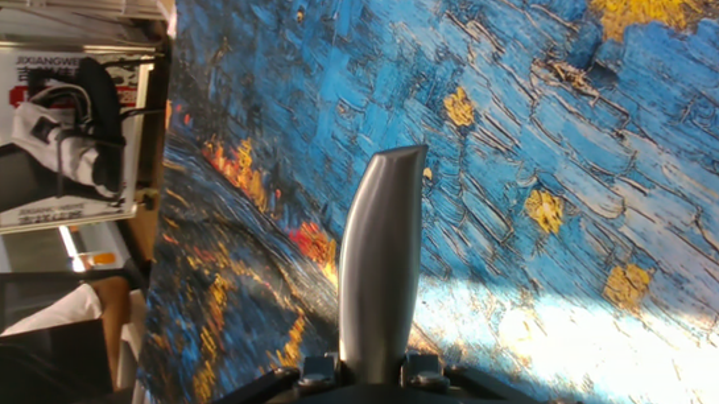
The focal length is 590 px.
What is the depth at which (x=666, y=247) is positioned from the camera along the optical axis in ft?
0.834

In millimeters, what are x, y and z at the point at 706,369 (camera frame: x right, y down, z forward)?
(145, 70, 246)

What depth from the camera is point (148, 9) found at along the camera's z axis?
1993mm

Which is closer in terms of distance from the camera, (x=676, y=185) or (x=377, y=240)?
(x=377, y=240)

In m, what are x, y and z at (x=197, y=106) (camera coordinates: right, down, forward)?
(-0.173, -0.102, 0.643)

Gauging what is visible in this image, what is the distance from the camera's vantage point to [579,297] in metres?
0.291

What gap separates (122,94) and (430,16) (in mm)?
2910

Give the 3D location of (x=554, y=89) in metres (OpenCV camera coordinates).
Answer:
(0.096, -0.055, 0.289)

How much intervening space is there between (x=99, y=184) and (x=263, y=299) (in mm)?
2339

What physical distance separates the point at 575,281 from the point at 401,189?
0.580 feet

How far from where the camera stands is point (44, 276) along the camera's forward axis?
1.750m

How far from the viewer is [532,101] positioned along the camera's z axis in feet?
0.990

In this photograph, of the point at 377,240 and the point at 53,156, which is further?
the point at 53,156

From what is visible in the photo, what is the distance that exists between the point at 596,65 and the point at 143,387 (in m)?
0.830

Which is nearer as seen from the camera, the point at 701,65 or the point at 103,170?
the point at 701,65

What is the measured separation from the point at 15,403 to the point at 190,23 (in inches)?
33.28

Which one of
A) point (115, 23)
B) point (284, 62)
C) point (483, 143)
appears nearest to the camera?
point (483, 143)

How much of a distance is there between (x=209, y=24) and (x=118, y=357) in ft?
2.967

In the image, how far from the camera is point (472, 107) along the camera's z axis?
33.4 cm

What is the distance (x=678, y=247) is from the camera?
0.250 metres

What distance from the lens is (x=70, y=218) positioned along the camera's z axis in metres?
3.296

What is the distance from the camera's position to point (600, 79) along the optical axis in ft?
0.887

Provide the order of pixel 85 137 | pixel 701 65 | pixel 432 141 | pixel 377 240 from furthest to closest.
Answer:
1. pixel 85 137
2. pixel 432 141
3. pixel 701 65
4. pixel 377 240
